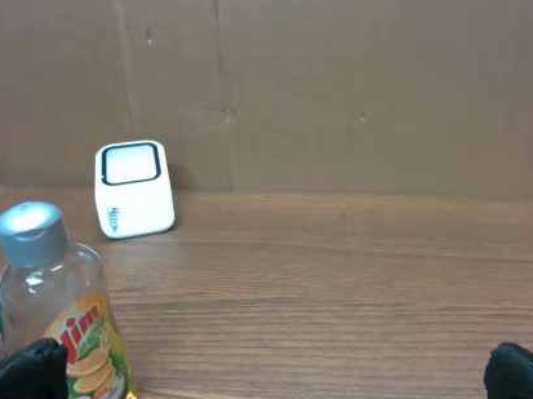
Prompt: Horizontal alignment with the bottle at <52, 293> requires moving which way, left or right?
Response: left

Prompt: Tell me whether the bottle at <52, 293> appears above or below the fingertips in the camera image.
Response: above

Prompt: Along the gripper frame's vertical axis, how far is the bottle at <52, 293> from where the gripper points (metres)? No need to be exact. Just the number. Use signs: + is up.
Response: -0.06

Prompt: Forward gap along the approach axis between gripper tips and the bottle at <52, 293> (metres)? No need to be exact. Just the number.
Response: 0.11

